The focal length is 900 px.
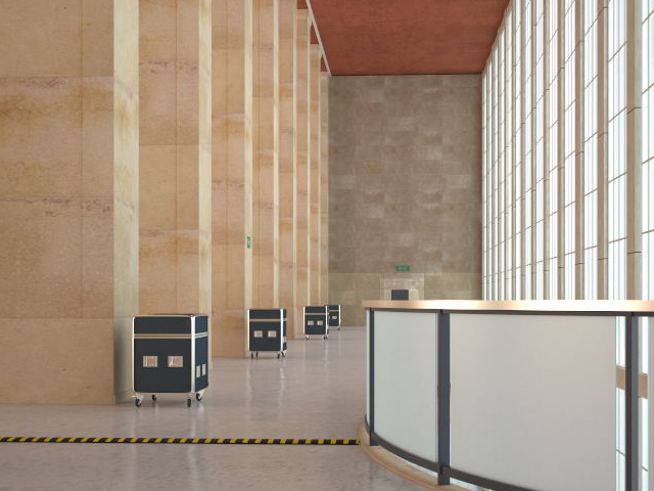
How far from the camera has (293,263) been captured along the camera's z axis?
4212 centimetres

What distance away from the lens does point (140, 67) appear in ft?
74.1

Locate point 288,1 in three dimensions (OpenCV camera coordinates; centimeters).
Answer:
(-175, -1123, 4264)

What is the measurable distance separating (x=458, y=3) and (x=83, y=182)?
1423 inches

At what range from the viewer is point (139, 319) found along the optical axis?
15.0 meters

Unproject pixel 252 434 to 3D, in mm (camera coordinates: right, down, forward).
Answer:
(-981, 2497, 11881)

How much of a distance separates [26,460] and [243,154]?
64.6 ft

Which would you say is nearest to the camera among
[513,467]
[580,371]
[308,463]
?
[580,371]

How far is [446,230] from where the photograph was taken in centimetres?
6230

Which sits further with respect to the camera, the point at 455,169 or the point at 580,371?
the point at 455,169

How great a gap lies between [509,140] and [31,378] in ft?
119

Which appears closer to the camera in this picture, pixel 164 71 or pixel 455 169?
pixel 164 71

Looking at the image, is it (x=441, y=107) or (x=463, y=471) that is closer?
(x=463, y=471)

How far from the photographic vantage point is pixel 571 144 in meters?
30.5

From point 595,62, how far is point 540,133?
34.5 feet

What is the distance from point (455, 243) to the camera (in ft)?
204

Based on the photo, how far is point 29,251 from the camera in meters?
15.7

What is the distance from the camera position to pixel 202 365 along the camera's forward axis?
15.6 meters

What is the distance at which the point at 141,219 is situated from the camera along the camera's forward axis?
22364 millimetres

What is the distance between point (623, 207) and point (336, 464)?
16175 millimetres

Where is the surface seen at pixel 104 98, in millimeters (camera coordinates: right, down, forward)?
(-3790, -2492, 15751)

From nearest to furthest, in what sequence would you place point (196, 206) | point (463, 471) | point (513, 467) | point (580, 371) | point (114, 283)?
point (580, 371) < point (513, 467) < point (463, 471) < point (114, 283) < point (196, 206)

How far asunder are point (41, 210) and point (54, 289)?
1.39 m
